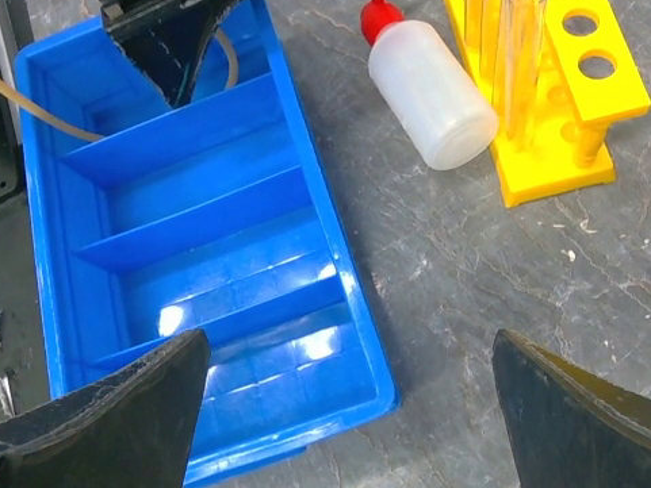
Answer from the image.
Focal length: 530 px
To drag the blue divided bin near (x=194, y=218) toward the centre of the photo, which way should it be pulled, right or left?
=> Right.
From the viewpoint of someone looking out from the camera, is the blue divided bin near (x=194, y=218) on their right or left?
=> Left.
